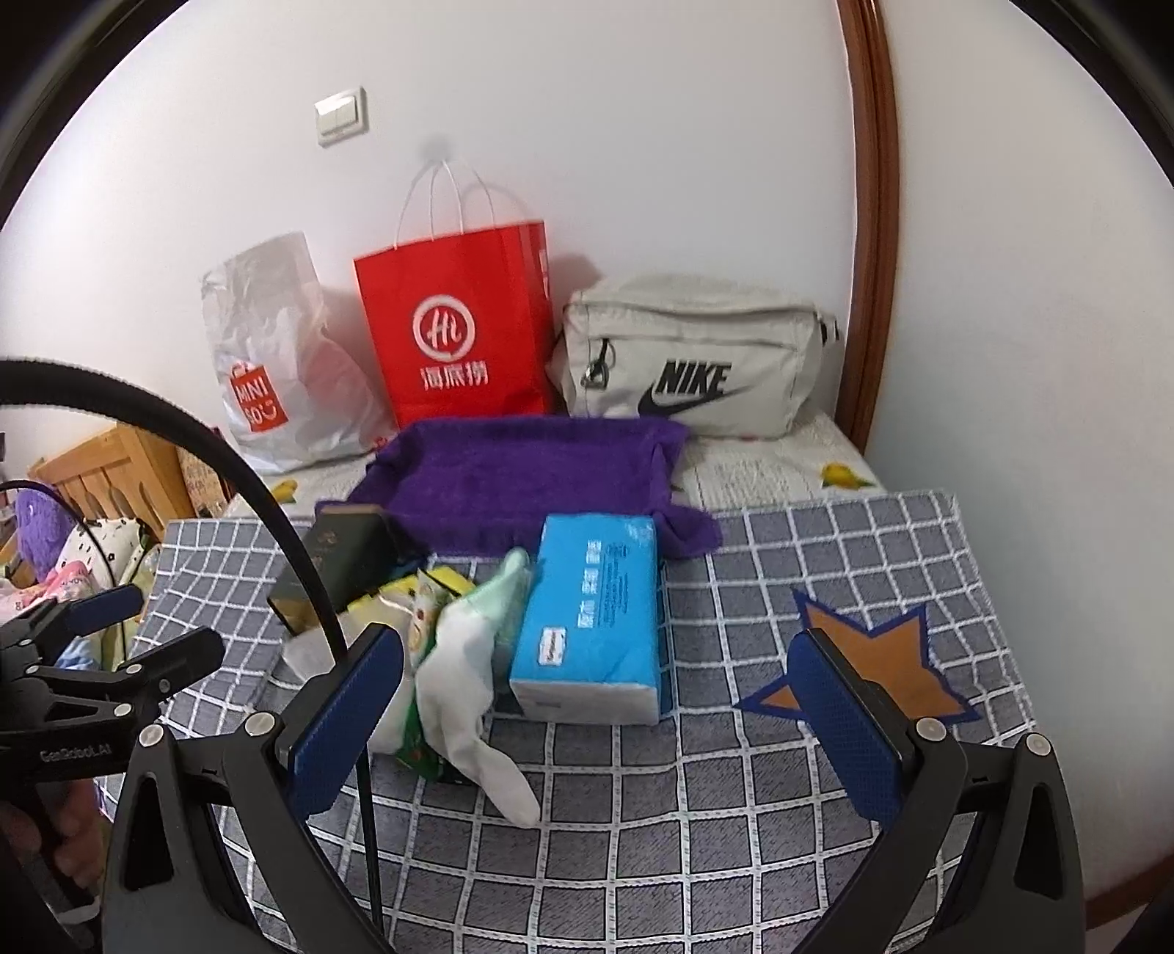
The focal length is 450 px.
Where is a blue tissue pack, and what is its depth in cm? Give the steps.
Position in the image: (593, 608)
Endpoints: (523, 619), (661, 619)
Size in the image = 661 − 523 = 138 px
Physical size ≈ 8.9 cm
Distance from the camera = focal length × physical size ÷ size in the image = 450 × 8.9 ÷ 138 = 29.0 cm
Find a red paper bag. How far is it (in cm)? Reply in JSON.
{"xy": [462, 330], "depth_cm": 51.4}
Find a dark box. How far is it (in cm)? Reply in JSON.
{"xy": [330, 557], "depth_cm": 33.2}
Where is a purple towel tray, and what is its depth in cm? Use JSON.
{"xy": [528, 470], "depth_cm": 52.1}
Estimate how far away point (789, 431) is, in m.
0.577
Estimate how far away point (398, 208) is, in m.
0.529
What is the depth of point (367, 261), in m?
0.464
